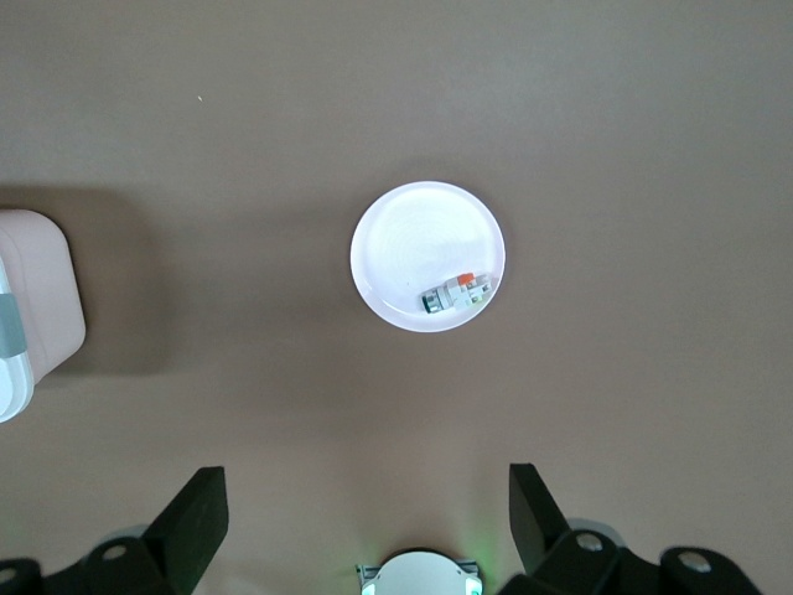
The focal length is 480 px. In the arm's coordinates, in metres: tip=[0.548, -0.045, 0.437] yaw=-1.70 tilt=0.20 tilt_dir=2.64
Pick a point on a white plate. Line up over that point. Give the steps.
White plate: pixel (425, 234)
Spot straight below the gripper: (413, 239)
Offset right in the picture ~ 0.014 m
Offset up in the picture ~ 0.006 m
Picture right, in the arm's axes = (cos(yaw), sin(yaw)) = (cos(-1.70), sin(-1.70)) = (-0.129, -0.992)
Picture up, in the arm's axes = (-sin(yaw), cos(yaw)) = (0.992, -0.129)
Move = offset right * picture right + offset up * picture up = 0.014 * (-0.129, -0.992) + 0.006 * (0.992, -0.129) = (0.004, -0.015) m
New position = tip + move = (0.548, -0.045) + (0.004, -0.015) = (0.552, -0.060) m
Length of the move = sqrt(0.004**2 + (-0.015)**2) = 0.016 m
Lined up to begin with (within 0.02 m)? 0.016 < 0.02, so yes
